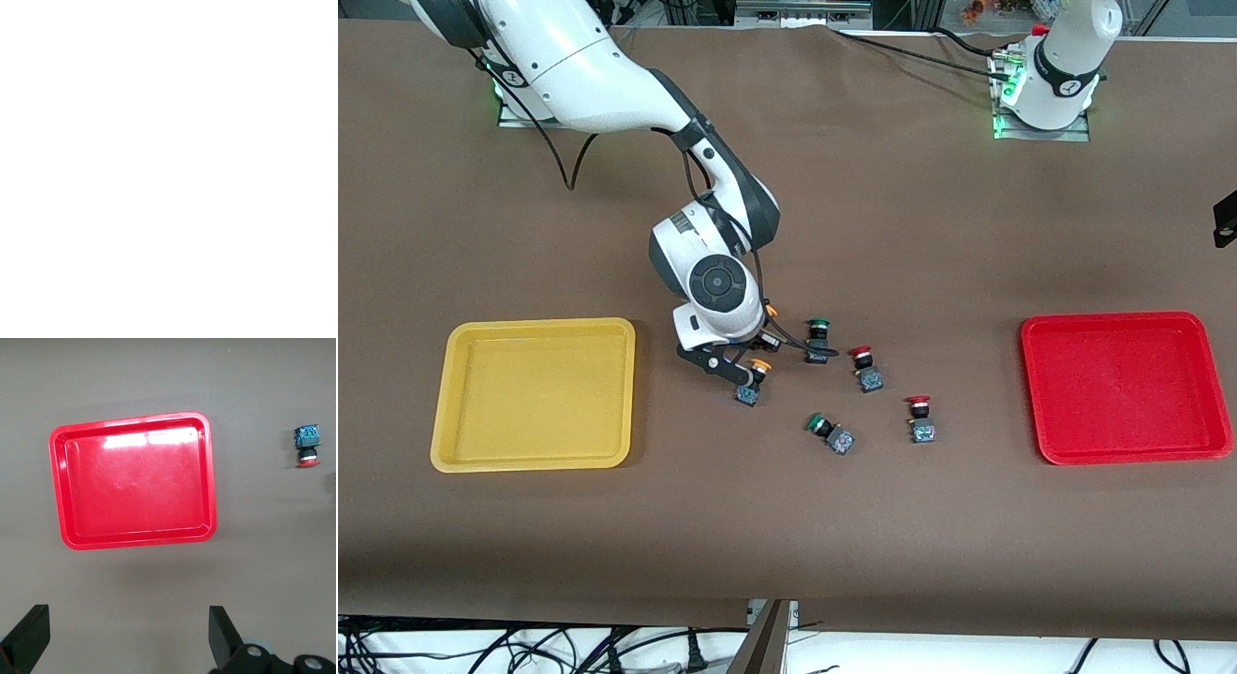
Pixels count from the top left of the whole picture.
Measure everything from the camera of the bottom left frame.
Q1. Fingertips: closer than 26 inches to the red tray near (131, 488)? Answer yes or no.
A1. Yes

